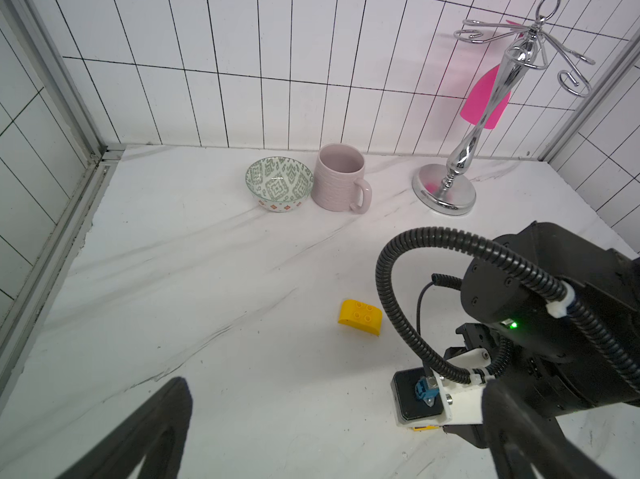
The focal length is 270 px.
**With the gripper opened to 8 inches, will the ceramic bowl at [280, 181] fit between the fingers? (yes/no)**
Yes

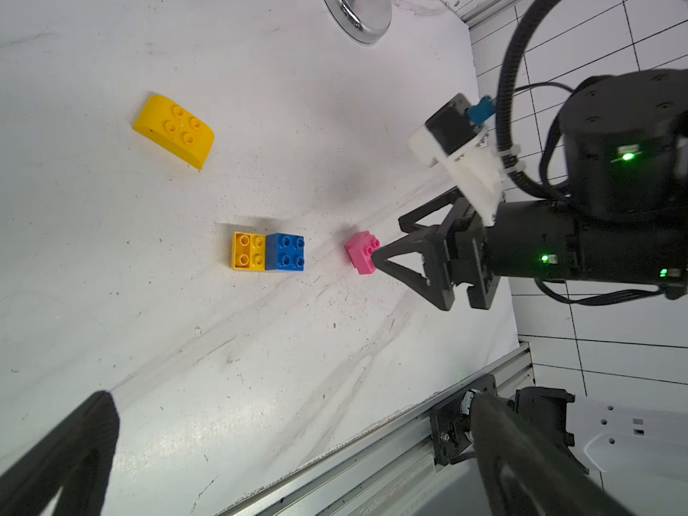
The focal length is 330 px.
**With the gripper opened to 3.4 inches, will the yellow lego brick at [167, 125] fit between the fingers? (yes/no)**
Yes

